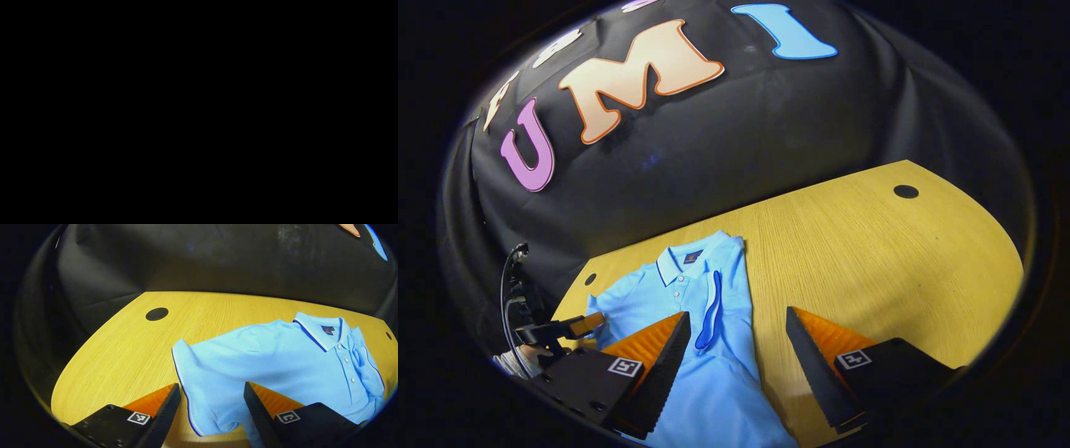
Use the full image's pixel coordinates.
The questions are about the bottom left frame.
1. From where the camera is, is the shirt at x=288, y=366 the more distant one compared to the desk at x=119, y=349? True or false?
false
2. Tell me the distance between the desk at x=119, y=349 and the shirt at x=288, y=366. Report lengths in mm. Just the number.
263
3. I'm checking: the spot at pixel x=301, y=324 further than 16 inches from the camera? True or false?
false
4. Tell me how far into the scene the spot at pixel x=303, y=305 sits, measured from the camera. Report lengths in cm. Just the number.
26.1
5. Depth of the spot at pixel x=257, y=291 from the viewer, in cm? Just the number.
29.3
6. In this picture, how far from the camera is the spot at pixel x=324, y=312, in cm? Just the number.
22.8
